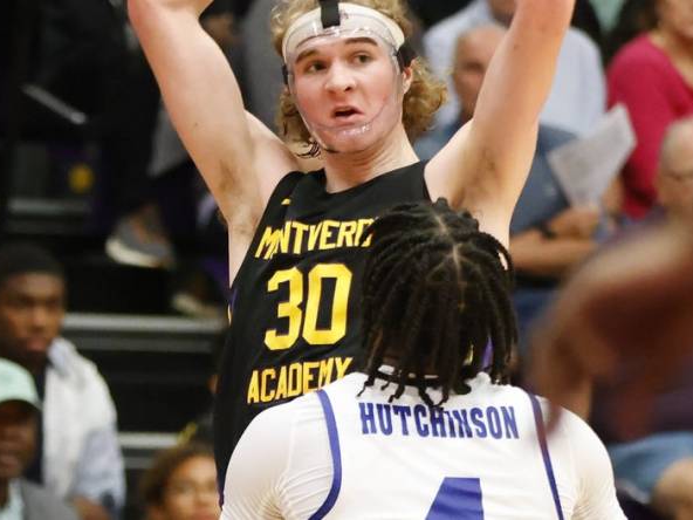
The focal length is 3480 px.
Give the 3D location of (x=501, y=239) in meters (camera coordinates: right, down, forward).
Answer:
(0.32, -0.04, 7.19)

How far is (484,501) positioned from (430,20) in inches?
421

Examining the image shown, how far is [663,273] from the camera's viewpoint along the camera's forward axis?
2.53m

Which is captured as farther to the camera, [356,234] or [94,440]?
[94,440]

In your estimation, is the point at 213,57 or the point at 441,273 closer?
the point at 441,273

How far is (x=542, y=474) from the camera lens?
6142mm

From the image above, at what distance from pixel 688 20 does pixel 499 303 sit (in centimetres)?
859

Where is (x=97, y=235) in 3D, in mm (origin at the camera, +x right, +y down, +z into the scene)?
(-1168, -113, 16370)

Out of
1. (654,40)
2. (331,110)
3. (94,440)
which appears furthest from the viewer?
(654,40)

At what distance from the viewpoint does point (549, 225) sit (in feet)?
43.1

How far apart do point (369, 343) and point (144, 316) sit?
32.3 ft

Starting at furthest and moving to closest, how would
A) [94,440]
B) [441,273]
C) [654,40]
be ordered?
[654,40] > [94,440] > [441,273]

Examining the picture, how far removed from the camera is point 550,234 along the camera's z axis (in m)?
13.1

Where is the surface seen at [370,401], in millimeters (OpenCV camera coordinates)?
(42, 249, 6160)

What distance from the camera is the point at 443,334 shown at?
6.10m

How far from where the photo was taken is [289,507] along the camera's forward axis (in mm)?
6056

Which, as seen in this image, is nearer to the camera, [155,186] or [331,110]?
[331,110]

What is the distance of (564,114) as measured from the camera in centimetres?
1484

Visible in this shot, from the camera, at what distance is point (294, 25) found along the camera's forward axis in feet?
24.3

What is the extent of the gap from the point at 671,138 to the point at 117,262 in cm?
380

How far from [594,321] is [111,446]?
32.6ft

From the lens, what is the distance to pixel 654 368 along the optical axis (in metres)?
2.61

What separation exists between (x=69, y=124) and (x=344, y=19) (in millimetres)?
9727
